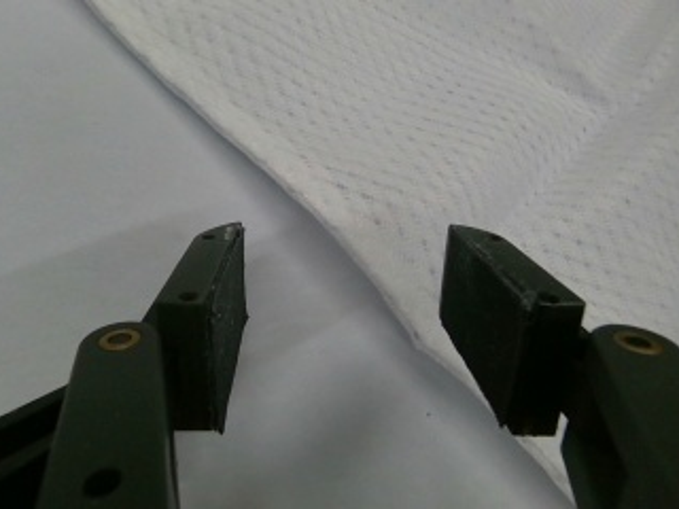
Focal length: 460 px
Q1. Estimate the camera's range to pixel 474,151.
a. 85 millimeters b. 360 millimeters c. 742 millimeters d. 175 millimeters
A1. d. 175 millimeters

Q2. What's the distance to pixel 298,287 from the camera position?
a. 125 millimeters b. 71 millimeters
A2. a. 125 millimeters

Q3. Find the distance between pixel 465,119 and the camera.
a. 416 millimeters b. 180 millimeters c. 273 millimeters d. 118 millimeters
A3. b. 180 millimeters

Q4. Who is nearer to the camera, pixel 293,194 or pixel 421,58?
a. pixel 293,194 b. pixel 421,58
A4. a. pixel 293,194

